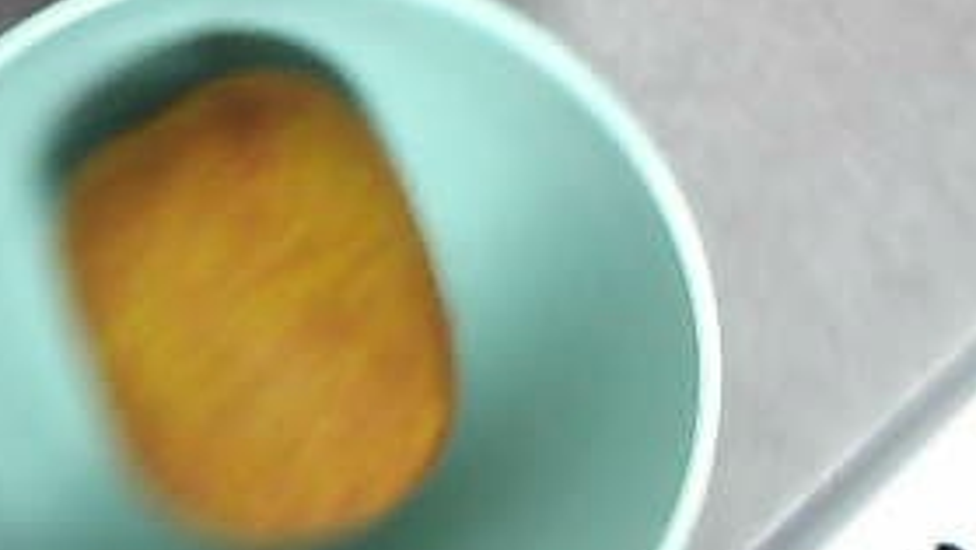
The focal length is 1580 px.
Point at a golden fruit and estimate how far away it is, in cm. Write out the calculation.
Location: (257, 306)
Edges: (180, 100), (343, 533)
Size in the image = sqrt((343 - 180)^2 + (533 - 100)^2) = 463 px
Real size ≈ 7.0 cm
Depth = focal length * real size / size in the image = 1580 * 7.0 / 463 = 23.9 cm
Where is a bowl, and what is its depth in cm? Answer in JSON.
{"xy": [596, 527], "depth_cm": 23.5}
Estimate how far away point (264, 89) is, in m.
0.230
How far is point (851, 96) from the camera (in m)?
0.267
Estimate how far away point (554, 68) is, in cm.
20.8
